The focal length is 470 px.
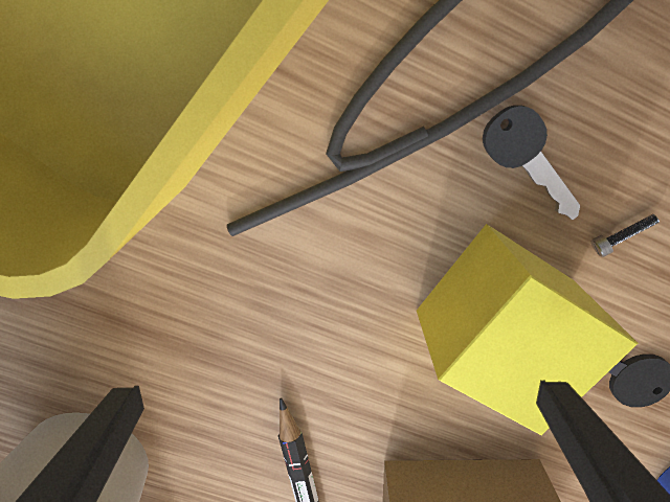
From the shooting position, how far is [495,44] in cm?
15.2

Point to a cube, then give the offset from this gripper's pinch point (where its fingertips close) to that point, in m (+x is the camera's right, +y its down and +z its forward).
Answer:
(516, 328), offset (0.053, -0.015, 0.016)

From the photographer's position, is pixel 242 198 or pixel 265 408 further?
pixel 265 408

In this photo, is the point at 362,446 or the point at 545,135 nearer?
the point at 545,135

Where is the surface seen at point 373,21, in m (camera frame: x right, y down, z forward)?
(0.012, -0.072, 0.149)

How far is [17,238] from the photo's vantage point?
5.06 inches

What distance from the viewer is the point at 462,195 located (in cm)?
17.2

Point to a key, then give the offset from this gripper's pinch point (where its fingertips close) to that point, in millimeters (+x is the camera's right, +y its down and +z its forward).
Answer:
(527, 153), offset (64, -72, 35)

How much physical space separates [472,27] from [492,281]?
0.081 meters

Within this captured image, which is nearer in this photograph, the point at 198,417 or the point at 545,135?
the point at 545,135

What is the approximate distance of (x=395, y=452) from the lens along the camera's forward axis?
0.724 feet

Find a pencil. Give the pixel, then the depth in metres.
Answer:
[295,457], 0.208 metres

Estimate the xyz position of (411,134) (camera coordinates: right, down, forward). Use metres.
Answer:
(0.026, -0.039, 0.159)

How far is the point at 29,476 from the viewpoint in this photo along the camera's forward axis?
17.4 cm

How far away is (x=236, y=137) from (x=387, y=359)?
0.108 metres

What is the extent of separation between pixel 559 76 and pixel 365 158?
0.068m

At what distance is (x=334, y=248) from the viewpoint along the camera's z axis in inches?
7.07

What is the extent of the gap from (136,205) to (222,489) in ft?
0.580

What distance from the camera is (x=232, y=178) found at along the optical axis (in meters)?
0.169

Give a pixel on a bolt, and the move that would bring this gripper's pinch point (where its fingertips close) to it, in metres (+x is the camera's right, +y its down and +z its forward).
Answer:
[622, 235], offset (0.103, -0.044, 0.046)

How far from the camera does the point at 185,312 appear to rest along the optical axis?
19.0cm
